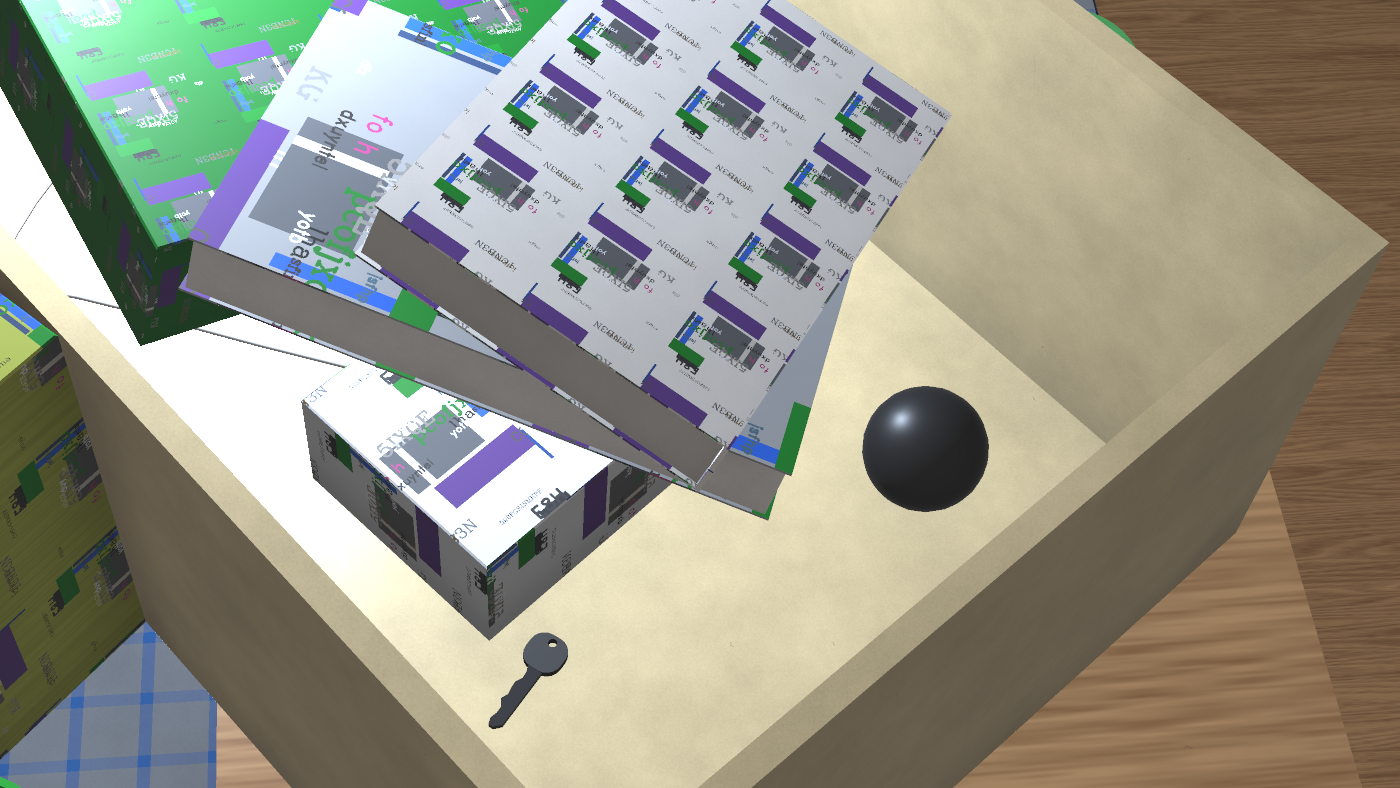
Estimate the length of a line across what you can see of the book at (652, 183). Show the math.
True size ≈ 15.2 cm
Endpoints: (496, 76), (826, 303)
Size in the image = √((826 − 496)² + (303 − 76)²) = 401 px
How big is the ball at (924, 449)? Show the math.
True size ≈ 5.6 cm
Endpoints: (862, 449), (988, 449)
Size in the image = 988 − 862 = 126 px
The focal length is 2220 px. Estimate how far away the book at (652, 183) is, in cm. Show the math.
Depth = focal length × true size ÷ size in the image = 2220 × 15.2 ÷ 401 = 84.1 cm
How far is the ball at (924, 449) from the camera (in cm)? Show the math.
Depth = focal length × true size ÷ size in the image = 2220 × 5.6 ÷ 126 = 98.7 cm
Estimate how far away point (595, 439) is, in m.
0.828
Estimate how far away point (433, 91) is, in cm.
89.0
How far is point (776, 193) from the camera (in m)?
0.863
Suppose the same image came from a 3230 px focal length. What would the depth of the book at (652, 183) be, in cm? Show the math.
Depth = focal length × true size ÷ size in the image = 3230 × 15.2 ÷ 401 = 122.4 cm
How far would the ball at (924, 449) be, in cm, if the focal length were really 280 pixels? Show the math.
Depth = focal length × true size ÷ size in the image = 280 × 5.6 ÷ 126 = 12.4 cm
